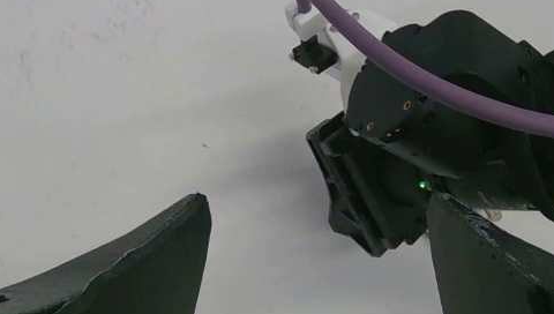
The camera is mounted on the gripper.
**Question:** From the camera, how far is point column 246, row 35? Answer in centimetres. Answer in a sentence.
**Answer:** Point column 246, row 35 is at a depth of 53.8 centimetres.

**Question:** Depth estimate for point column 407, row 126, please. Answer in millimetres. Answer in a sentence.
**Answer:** In this image, the depth of point column 407, row 126 is roughly 216 millimetres.

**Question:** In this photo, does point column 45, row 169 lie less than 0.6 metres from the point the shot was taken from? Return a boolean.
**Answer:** true

